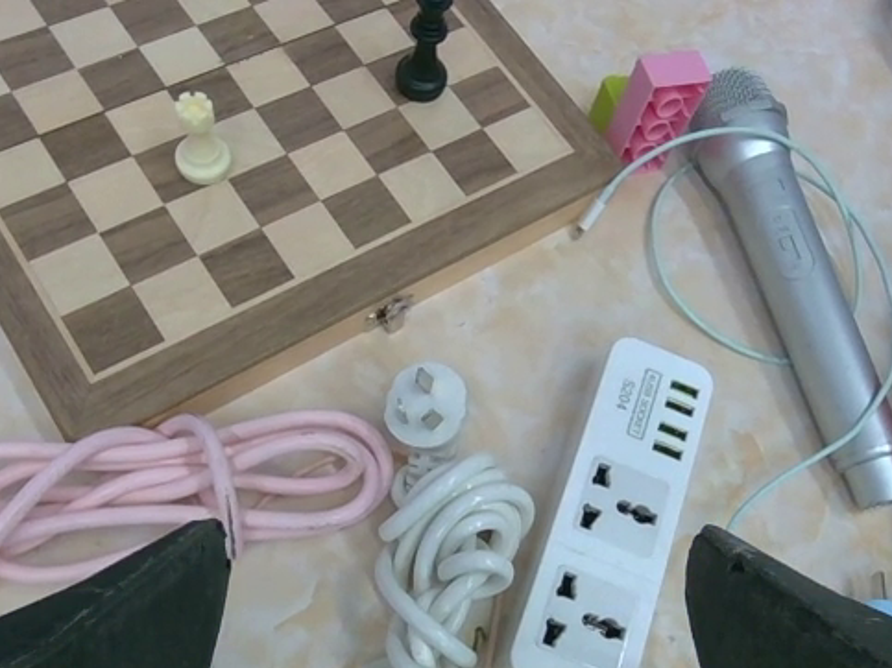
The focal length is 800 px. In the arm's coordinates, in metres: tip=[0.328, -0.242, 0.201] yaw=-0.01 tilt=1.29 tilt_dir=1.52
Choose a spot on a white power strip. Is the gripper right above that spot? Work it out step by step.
White power strip: pixel (615, 536)
Spot straight below the gripper: (390, 666)
Gap right in the picture ~ 0.088 m
Gap up in the picture ~ 0.054 m
Picture right, in the arm's axes = (cos(yaw), sin(yaw)) = (cos(-0.01), sin(-0.01)) = (1.000, -0.010)
Picture up, in the arm's axes = (-sin(yaw), cos(yaw)) = (0.010, 1.000)
Move = gap right * picture right + gap up * picture up = 0.088 * (1.000, -0.010) + 0.054 * (0.010, 1.000) = (0.089, 0.053) m
New position = tip + move = (0.328, -0.242) + (0.089, 0.053) = (0.417, -0.189) m
Distance to move = sqrt(0.089**2 + 0.053**2) = 0.104 m
Lined up (within 0.02 m)? 0.104 >= 0.02, so no
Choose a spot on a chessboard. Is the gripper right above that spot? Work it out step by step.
Chessboard: pixel (115, 222)
Spot straight below the gripper: (390, 666)
Gap right in the picture ~ -0.126 m
Gap up in the picture ~ 0.184 m
Picture right, in the arm's axes = (cos(yaw), sin(yaw)) = (cos(-0.01), sin(-0.01)) = (1.000, -0.010)
Picture up, in the arm's axes = (-sin(yaw), cos(yaw)) = (0.010, 1.000)
Move = gap right * picture right + gap up * picture up = -0.126 * (1.000, -0.010) + 0.184 * (0.010, 1.000) = (-0.124, 0.185) m
New position = tip + move = (0.328, -0.242) + (-0.124, 0.185) = (0.204, -0.057) m
Distance to move = sqrt((-0.124)**2 + 0.185**2) = 0.223 m
Lined up (within 0.02 m)? 0.223 >= 0.02, so no
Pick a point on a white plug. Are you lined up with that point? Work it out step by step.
White plug: pixel (421, 403)
Spot straight below the gripper: (390, 666)
Gap right in the picture ~ 0.008 m
Gap up in the picture ~ 0.099 m
Picture right, in the arm's axes = (cos(yaw), sin(yaw)) = (cos(-0.01), sin(-0.01)) = (1.000, -0.010)
Picture up, in the arm's axes = (-sin(yaw), cos(yaw)) = (0.010, 1.000)
Move = gap right * picture right + gap up * picture up = 0.008 * (1.000, -0.010) + 0.099 * (0.010, 1.000) = (0.009, 0.099) m
New position = tip + move = (0.328, -0.242) + (0.009, 0.099) = (0.337, -0.143) m
Distance to move = sqrt(0.009**2 + 0.099**2) = 0.099 m
Lined up (within 0.02 m)? 0.099 >= 0.02, so no
